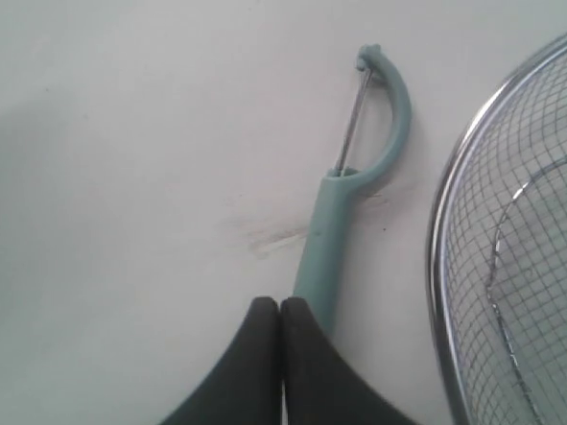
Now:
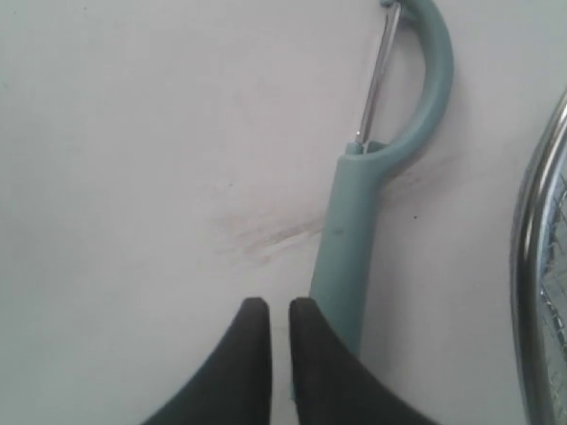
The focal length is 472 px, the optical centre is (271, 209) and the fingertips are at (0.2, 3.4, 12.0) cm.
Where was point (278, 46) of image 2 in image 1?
[279, 96]
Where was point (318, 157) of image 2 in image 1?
[307, 178]
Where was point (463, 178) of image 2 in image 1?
[422, 201]
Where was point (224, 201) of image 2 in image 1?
[234, 208]
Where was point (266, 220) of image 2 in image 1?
[266, 224]
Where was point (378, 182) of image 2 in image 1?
[350, 199]
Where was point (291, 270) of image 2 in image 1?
[284, 264]
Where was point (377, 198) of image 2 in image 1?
[351, 211]
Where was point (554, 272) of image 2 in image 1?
[496, 280]
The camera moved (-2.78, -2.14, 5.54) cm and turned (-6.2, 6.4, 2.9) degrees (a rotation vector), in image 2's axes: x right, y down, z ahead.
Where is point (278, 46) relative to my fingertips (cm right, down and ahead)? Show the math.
In image 1: (279, 96)
Lens distortion: small
Without the rotation = (279, 96) rotated by (6.2, -6.4, -2.9) degrees = (218, 41)
Parallax in x = 218 - 278 = -60 px
Pixels from centre = 218 - 271 = -53 px
Depth = (focal length · move right - pixels from centre · move ahead) / parallax = (472 · (-2.78) - (-53) · 5.54) / (-60) = (-1312.16 - (-293.62)) / (-60) = -1018.54 / (-60) = 17.0 cm
Right of the camera = (x - centre x) · depth / focal length = (278 - 271) · 17.0 / 472 = 0.3 cm
Down from the camera = (y - centre y) · depth / focal length = (46 - 209) · 17.0 / 472 = -5.9 cm
From the fingertips = (right, down, depth) - fingertips = (0.3, -5.9, 17.0) - (0.2, 3.4, 12.0) = (0.1, -9.3, 5.0) cm
Is that point where the fingertips would close? no
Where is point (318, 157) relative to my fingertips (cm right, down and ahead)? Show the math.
In image 1: (307, 178)
Lens distortion: small
Without the rotation = (307, 178) rotated by (6.2, -6.4, -2.9) degrees = (251, 126)
Parallax in x = 251 - 318 = -67 px
Pixels from centre = 251 - 271 = -20 px
Depth = (focal length · move right - pixels from centre · move ahead) / parallax = (472 · (-2.78) - (-20) · 5.54) / (-67) = (-1312.16 - (-110.8)) / (-67) = -1201.36 / (-67) = 17.9 cm
Right of the camera = (x - centre x) · depth / focal length = (318 - 271) · 17.9 / 472 = 1.8 cm
Down from the camera = (y - centre y) · depth / focal length = (157 - 209) · 17.9 / 472 = -2.0 cm
From the fingertips = (right, down, depth) - fingertips = (1.8, -2.0, 17.9) - (0.2, 3.4, 12.0) = (1.6, -5.4, 5.9) cm
Is that point where the fingertips would close? no
